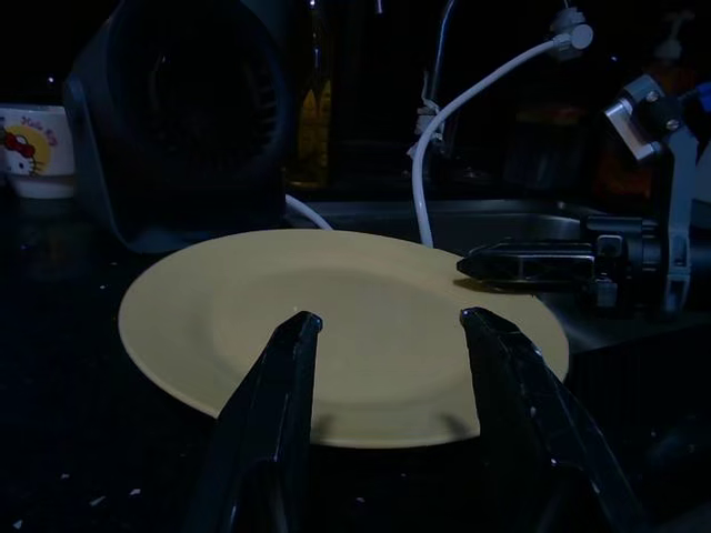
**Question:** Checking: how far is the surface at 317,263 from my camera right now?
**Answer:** 32.4 cm

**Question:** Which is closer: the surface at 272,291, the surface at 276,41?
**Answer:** the surface at 272,291

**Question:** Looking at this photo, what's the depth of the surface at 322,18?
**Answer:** 53.4 cm

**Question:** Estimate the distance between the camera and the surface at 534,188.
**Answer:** 76.6 cm

